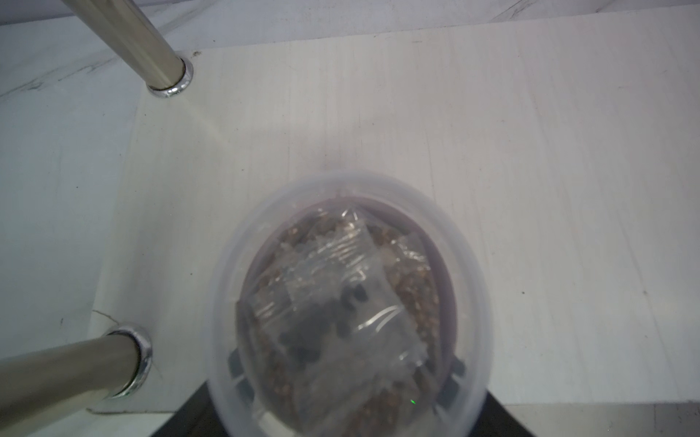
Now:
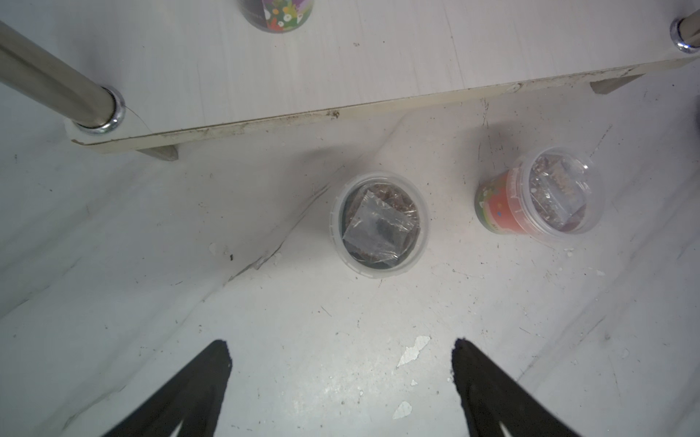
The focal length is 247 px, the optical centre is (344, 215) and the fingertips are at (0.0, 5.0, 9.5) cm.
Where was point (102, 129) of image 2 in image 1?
[124, 392]
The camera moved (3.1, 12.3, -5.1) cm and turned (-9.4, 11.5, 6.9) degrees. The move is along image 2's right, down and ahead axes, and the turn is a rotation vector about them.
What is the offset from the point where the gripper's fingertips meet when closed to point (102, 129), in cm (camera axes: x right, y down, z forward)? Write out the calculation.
Match in image 1: (124, 392)
Lens distortion: small
With the camera's turn undone = (124, 392) rotated by (9.4, -11.5, -6.9) degrees = (76, 395)
Shift in y = 395 - 129 = 266 px
Pixels from centre = 395 - 215 = 180 px
Depth = (focal length * move down - pixels from centre * move ahead) / shift = (247 * 12.3 - 180 * (-5.1)) / 266 = (3038.1 - (-918)) / 266 = 3956.1 / 266 = 14.9 cm
Right of the camera ~ -14.7 cm
Down from the camera ~ -4.9 cm
From the fingertips = (right, down, depth) - fingertips = (-14.7, -4.9, 14.9) - (0.0, 5.0, 9.5) = (-14.7, -9.9, 5.4) cm
Between the fingers? no
